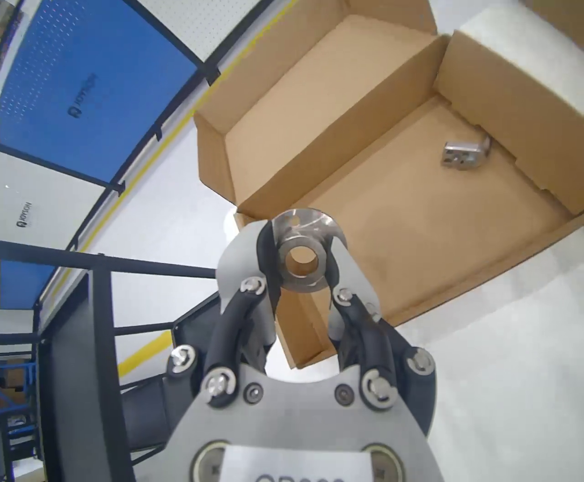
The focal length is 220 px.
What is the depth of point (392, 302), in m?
0.233
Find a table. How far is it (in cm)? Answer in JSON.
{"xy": [503, 357], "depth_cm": 18.1}
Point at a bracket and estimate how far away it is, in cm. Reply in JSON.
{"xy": [466, 153], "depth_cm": 21.9}
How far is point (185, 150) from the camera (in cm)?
136.4
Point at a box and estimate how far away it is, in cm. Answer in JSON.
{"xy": [402, 219], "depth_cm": 24.5}
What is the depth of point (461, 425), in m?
0.186
